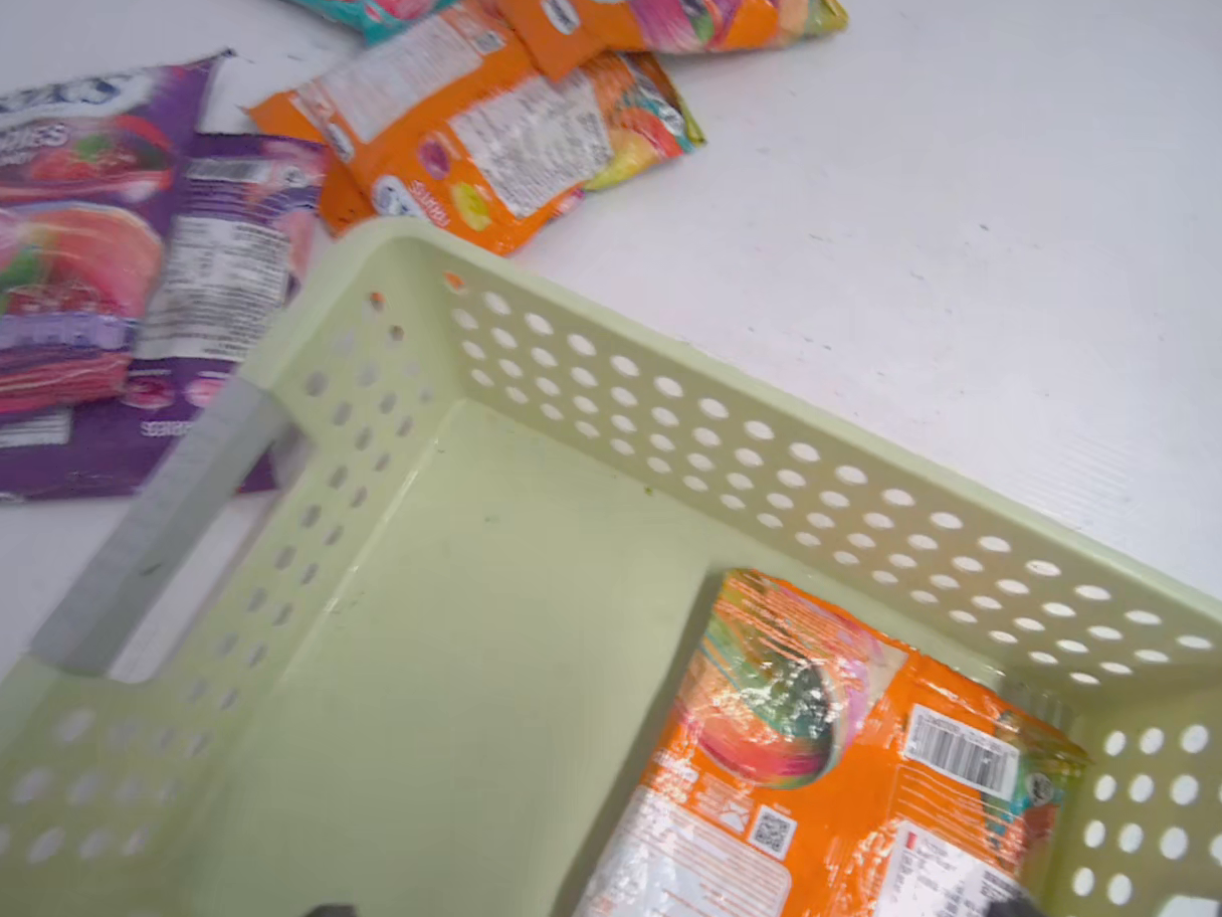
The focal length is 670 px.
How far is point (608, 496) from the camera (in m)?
0.27
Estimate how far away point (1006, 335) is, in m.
0.31
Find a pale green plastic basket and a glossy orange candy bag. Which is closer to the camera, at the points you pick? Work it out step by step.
Pale green plastic basket: at (381, 742), depth ≈ 23.8 cm
Glossy orange candy bag: at (468, 144), depth ≈ 28.7 cm
Depths: 23.8 < 28.7
Answer: pale green plastic basket
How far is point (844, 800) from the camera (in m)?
0.23
